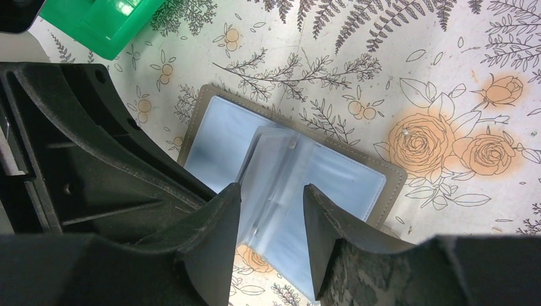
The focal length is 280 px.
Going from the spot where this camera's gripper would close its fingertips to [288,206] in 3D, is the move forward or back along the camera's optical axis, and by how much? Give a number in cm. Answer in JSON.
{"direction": "forward", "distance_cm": 5.7}

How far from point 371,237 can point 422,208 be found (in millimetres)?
132

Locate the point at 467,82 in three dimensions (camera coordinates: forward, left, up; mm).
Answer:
(172, -122, 46)

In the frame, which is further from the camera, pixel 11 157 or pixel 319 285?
pixel 11 157

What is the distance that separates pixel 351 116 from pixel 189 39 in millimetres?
138

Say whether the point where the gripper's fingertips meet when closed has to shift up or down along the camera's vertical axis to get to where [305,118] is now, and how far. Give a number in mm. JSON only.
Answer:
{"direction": "up", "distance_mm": 45}

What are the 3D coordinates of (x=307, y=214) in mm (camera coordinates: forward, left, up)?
(130, -16, -27)

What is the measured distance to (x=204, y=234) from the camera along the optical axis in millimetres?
79

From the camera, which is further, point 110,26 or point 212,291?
point 110,26

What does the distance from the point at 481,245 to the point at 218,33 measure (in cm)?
21.5

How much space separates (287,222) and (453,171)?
0.12 metres

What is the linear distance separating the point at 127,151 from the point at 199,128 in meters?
0.08

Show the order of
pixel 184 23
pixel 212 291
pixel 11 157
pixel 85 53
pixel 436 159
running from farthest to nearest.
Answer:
pixel 85 53, pixel 184 23, pixel 436 159, pixel 11 157, pixel 212 291

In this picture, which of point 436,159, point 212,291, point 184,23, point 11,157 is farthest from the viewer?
point 184,23

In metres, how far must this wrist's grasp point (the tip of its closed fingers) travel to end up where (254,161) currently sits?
0.05

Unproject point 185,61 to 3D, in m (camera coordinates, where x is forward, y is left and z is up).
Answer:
(0.218, 0.069, 0.075)

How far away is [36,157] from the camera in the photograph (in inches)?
4.89

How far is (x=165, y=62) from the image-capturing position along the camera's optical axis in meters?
0.22

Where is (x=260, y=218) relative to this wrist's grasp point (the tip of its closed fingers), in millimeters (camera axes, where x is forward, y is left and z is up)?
(59, 9, -29)

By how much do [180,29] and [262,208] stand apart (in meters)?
0.15

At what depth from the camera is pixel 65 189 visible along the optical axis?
5.36 inches

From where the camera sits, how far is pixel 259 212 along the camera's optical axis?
20.8 centimetres

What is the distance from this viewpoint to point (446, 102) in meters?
0.18

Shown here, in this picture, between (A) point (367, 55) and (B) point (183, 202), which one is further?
(A) point (367, 55)

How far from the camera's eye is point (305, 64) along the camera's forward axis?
195 mm

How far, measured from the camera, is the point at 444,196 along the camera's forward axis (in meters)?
0.18

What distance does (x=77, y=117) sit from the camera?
133 mm
